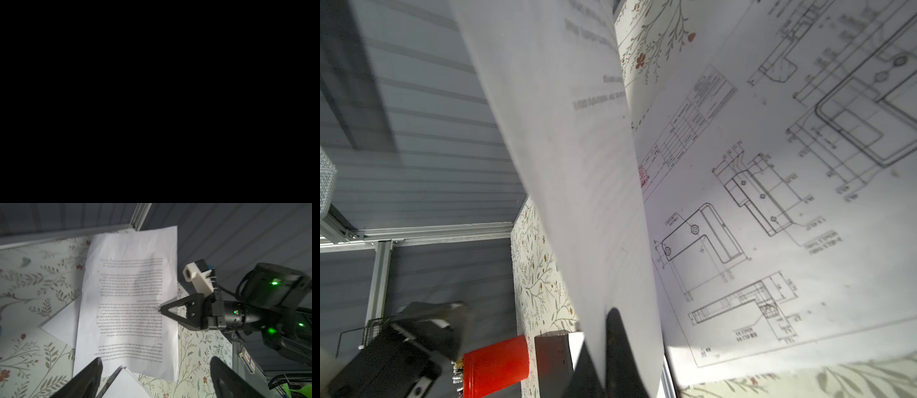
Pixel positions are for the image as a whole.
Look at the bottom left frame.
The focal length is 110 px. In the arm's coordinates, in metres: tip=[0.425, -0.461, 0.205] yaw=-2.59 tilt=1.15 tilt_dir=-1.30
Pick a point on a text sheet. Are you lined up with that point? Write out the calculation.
Text sheet: at (131, 297)
Where the gripper would land if lowered vertically: (108, 374)
Error right in the picture ~ 0.003 m
Error up in the picture ~ 0.132 m
Picture right, in the arm's axes = (cos(yaw), sin(yaw)) = (cos(-2.59), sin(-2.59)) = (-0.852, -0.524)
Picture up, in the arm's axes = (-sin(yaw), cos(yaw)) = (0.524, -0.852)
Move = error right * picture right + error up * picture up = 0.003 * (-0.852, -0.524) + 0.132 * (0.524, -0.852) = (0.067, -0.114) m
New position = tip + move = (0.425, -0.461) + (0.067, -0.114) = (0.492, -0.575) m
Distance to move = sqrt(0.067**2 + (-0.114)**2) = 0.132 m
Lined up (within 0.02 m)? 0.132 >= 0.02, so no
